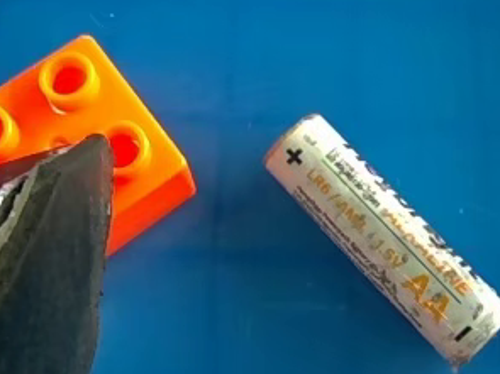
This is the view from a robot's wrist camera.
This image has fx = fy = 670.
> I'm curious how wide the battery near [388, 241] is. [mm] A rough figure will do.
14 millimeters
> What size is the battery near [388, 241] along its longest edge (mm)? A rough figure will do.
49 millimeters
